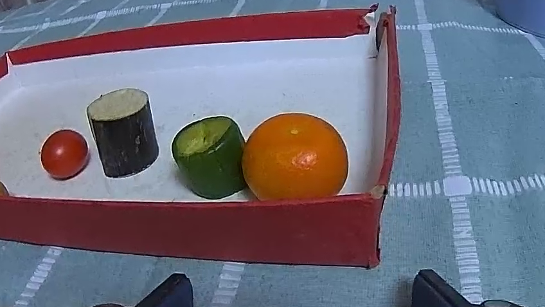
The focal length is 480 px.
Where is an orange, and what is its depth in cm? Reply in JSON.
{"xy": [295, 155], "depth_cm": 18.7}
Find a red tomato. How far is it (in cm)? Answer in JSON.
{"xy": [63, 152], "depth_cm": 23.3}
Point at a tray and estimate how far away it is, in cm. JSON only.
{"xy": [328, 62], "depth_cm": 31.8}
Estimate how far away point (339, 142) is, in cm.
19.6
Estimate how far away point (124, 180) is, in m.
0.238
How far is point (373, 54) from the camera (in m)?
0.315
